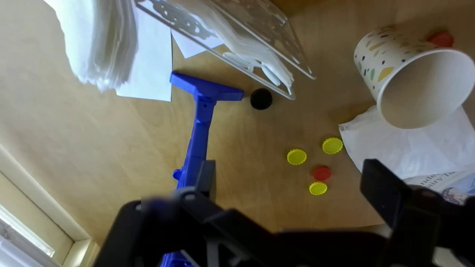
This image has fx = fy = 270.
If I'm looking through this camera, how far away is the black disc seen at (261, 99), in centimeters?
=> Its depth is about 38.5 cm.
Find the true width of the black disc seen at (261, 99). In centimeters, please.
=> Somewhere near 3.2 cm.
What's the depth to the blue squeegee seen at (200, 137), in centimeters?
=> Maybe 29.6 cm.
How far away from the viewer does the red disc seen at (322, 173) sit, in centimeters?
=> Roughly 48.5 cm.
